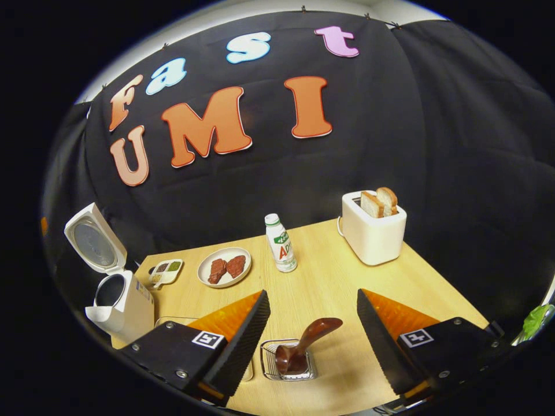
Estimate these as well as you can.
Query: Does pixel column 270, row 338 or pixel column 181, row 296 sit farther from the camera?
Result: pixel column 181, row 296
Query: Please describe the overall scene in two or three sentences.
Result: A light wooden table is set with a toaster containing bread, a bottle, a plate of reddish-brown food and an appliance with an open lid. A brown ladle-like utensil rests in a wire holder between the jaws of a gripper. Behind the table, a dark cloth displays large letters spelling "Fast UMI".
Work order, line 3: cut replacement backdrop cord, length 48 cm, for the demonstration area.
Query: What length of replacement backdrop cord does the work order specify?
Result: The work order specifies a length of 48 cm.
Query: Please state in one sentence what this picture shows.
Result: The picture shows a gripper with two jaws above a wooden table holding a toaster, a bottle and several kitchen items, in front of a dark backdrop with large letters.
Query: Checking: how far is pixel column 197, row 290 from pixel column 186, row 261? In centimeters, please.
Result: 24.8
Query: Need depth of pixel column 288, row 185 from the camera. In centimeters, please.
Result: 76.9
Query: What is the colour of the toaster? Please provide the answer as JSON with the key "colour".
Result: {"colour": "white"}
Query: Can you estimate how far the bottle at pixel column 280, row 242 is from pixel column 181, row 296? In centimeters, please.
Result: 42.5
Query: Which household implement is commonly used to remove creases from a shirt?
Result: A clothes iron.
